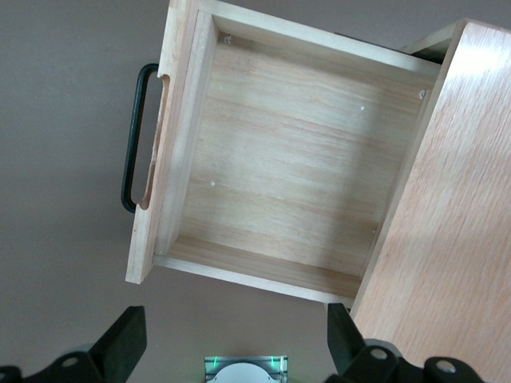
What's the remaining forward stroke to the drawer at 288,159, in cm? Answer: About 25.0 centimeters.
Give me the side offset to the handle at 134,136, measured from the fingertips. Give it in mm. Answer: Probably 123 millimeters to the left.
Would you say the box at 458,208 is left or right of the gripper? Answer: Right.
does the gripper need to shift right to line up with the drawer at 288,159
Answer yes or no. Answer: Yes
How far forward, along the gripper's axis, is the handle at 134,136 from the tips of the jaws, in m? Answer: Something like 0.196 meters.
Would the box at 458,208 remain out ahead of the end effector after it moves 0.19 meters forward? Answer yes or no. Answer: No
